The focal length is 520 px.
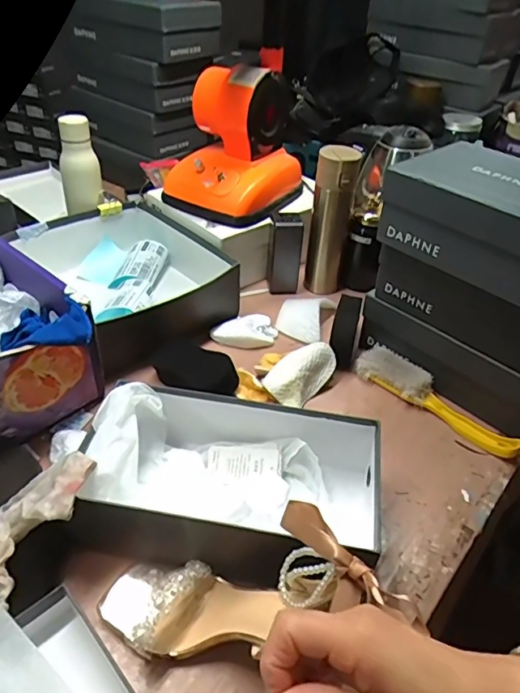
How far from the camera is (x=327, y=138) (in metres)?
1.032

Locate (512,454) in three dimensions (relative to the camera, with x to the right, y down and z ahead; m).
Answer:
(0.302, 0.129, 0.617)

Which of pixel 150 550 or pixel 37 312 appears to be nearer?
pixel 150 550

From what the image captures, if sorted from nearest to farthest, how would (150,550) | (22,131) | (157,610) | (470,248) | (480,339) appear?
(157,610) → (150,550) → (470,248) → (480,339) → (22,131)

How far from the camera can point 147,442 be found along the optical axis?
59.5 centimetres

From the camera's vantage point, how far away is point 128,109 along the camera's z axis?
110.0 cm

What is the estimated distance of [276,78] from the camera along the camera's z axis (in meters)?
0.830

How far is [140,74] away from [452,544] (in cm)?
98.7

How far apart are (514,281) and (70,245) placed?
69.8 cm

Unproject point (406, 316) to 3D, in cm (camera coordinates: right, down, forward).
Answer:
(19.7, -4.1, 69.5)

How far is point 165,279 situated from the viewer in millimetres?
912

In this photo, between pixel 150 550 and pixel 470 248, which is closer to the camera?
pixel 150 550

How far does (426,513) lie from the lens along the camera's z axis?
56.3 centimetres

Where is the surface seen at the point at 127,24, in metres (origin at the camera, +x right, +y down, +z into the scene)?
(-0.250, -0.609, 0.974)

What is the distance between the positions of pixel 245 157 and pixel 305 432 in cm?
49.4

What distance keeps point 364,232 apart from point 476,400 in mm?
321

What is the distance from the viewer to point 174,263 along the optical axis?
91.7 centimetres

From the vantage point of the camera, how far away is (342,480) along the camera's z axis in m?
0.602

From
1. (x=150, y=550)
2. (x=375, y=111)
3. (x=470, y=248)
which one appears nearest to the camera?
(x=150, y=550)

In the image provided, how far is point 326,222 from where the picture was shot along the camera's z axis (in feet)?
2.690

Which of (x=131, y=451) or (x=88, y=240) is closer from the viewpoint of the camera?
(x=131, y=451)

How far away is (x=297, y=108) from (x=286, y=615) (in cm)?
102.8

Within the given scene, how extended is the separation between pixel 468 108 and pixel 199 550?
1.122 meters
